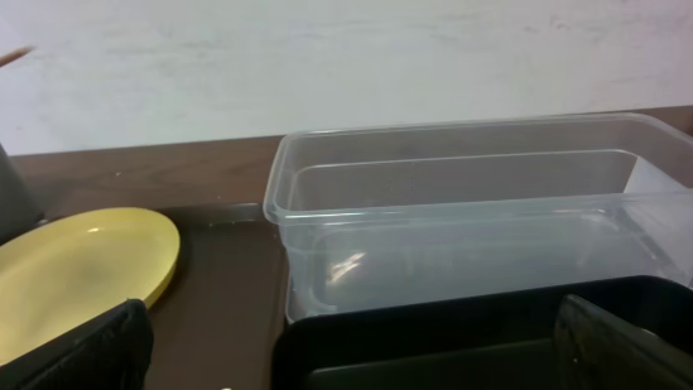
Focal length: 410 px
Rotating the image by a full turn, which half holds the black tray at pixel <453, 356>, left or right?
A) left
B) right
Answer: B) right
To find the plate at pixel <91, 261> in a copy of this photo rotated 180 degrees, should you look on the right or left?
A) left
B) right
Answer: B) right
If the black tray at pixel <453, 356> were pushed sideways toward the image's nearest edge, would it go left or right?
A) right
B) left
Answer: A) right
